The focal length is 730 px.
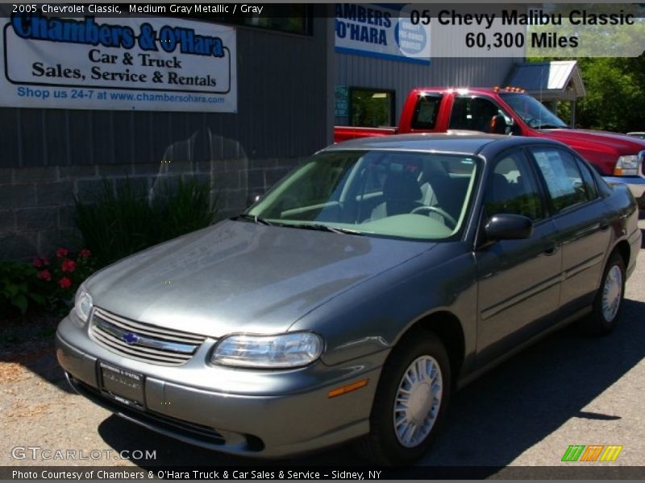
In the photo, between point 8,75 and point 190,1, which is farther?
point 190,1

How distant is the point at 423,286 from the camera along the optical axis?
364 centimetres

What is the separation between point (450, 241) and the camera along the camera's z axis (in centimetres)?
404

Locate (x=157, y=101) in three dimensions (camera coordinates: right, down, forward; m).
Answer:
(-1.74, -1.48, 7.65)

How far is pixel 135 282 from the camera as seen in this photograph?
3.79 meters

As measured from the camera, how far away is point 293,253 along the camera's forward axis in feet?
13.1

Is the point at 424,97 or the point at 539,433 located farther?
the point at 424,97

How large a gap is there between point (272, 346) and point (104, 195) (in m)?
4.60

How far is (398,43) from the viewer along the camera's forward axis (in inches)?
634

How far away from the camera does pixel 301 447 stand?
10.3 feet

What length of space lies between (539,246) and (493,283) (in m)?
0.65

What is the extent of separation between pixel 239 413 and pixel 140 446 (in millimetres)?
1094

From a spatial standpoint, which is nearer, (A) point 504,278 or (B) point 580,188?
(A) point 504,278

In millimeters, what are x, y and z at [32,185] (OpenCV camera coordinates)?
(-2662, -515, 6676)

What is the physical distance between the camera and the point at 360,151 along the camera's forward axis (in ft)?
16.3

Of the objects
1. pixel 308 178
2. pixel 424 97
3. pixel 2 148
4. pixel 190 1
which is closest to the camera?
pixel 308 178

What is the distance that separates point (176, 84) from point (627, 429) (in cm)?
565

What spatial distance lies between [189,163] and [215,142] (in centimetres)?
45

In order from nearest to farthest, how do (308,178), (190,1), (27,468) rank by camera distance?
(27,468), (308,178), (190,1)

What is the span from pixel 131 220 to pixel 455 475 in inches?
176

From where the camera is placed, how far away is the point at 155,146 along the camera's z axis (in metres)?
7.71

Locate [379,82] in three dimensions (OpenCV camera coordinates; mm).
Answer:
(1231, -3447, 15734)

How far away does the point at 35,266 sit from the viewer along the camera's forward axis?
633cm
